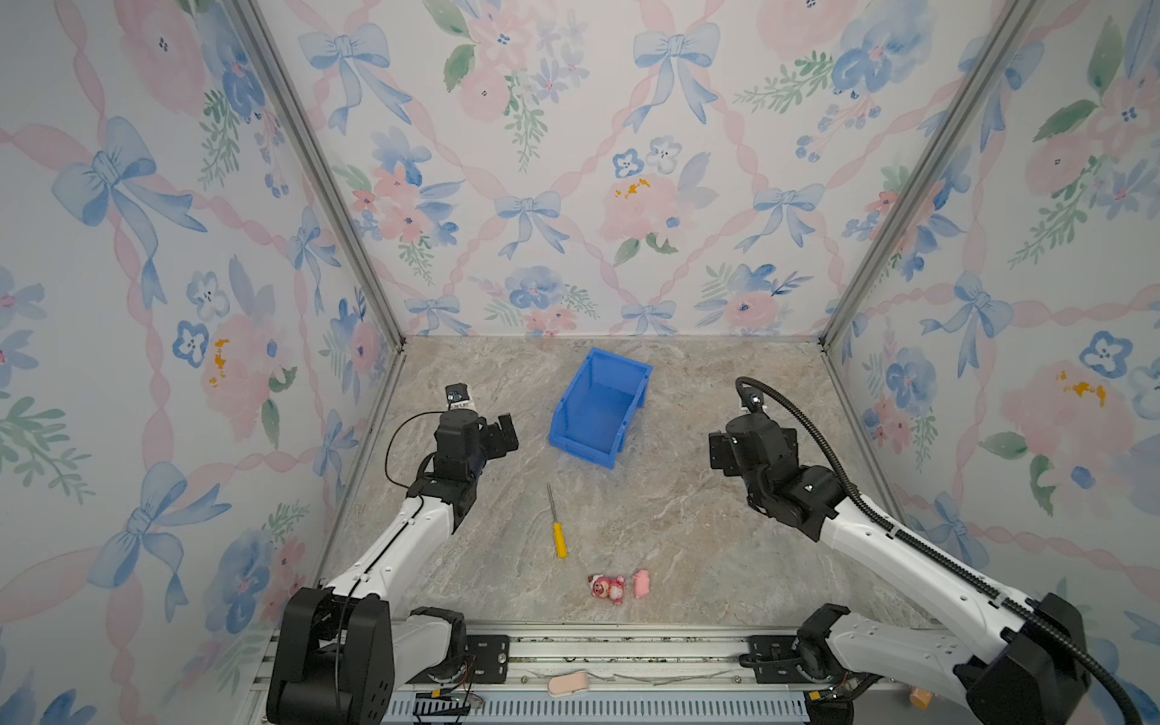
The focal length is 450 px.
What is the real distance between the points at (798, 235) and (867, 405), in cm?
44.1
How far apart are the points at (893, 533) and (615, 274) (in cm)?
79.8
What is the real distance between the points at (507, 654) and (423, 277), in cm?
84.4
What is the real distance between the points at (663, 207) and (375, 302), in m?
0.733
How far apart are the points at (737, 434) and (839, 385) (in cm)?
73.7
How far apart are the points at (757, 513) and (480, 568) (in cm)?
56.3
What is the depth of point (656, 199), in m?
0.959
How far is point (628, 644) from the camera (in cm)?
78.1
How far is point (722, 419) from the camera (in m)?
1.067
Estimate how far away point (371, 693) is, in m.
0.416
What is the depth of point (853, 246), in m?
1.041
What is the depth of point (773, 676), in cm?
73.8
